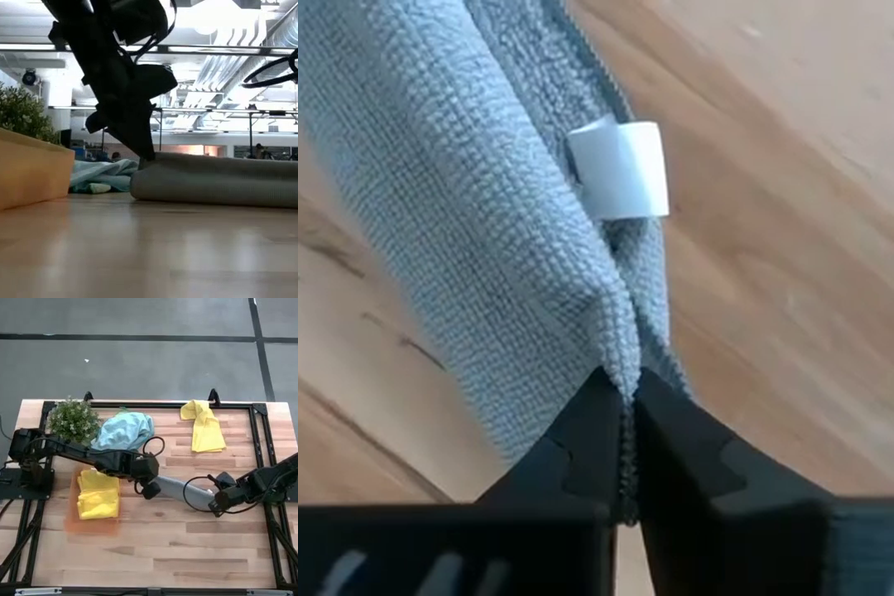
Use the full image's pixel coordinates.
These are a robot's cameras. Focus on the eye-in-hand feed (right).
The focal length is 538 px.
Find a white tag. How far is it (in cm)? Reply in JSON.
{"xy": [619, 169], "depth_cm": 13.0}
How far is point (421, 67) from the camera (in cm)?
12.4
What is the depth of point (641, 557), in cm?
15.1
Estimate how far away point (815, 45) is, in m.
0.127
